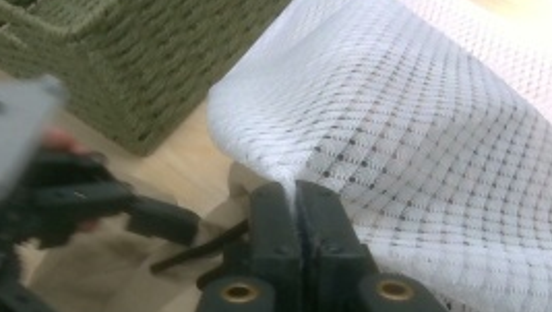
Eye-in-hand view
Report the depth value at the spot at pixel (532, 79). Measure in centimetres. 34.8
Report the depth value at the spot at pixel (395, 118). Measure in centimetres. 15.4
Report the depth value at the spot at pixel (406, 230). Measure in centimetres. 14.7
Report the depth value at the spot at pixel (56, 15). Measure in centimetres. 47.2
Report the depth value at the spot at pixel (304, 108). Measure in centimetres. 15.8
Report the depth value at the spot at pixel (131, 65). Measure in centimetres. 30.4
